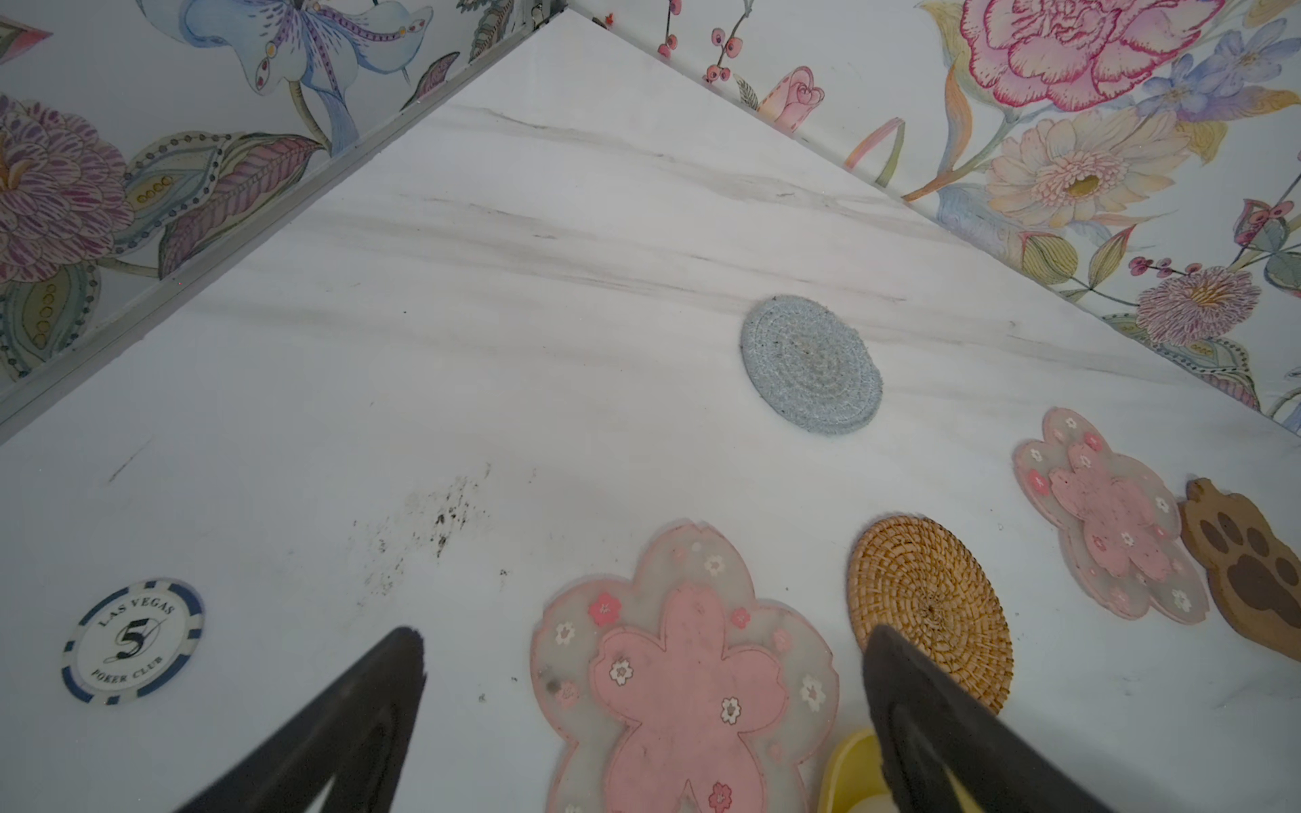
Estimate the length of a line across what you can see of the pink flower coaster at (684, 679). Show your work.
Physical size ≈ 15.6 cm
Endpoints: (531, 668), (832, 668)
Apparent size = 832 - 531 = 301 px
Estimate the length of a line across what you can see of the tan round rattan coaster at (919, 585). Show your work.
Physical size ≈ 10.8 cm
Endpoints: (850, 561), (1009, 638)
Apparent size = sqrt((1009 - 850)^2 + (638 - 561)^2) = 177 px
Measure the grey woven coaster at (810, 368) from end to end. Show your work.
Physical size ≈ 11.1 cm
Endpoints: (746, 318), (873, 415)
Apparent size = sqrt((873 - 746)^2 + (415 - 318)^2) = 160 px
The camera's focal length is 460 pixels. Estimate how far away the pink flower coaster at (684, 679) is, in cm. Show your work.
Depth = focal length * physical size / apparent size = 460 * 15.6 / 301 = 23.8 cm
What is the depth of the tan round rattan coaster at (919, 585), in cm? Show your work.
Depth = focal length * physical size / apparent size = 460 * 10.8 / 177 = 28.1 cm
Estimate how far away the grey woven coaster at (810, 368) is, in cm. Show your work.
Depth = focal length * physical size / apparent size = 460 * 11.1 / 160 = 31.9 cm
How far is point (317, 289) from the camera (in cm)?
25.9
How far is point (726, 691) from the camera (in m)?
0.224
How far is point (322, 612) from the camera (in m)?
0.197
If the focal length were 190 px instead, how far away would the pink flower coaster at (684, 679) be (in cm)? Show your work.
Depth = focal length * physical size / apparent size = 190 * 15.6 / 301 = 9.8 cm
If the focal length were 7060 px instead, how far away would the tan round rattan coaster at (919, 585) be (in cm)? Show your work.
Depth = focal length * physical size / apparent size = 7060 * 10.8 / 177 = 430.8 cm
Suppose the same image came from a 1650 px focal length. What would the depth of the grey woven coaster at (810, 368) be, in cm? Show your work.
Depth = focal length * physical size / apparent size = 1650 * 11.1 / 160 = 114.5 cm
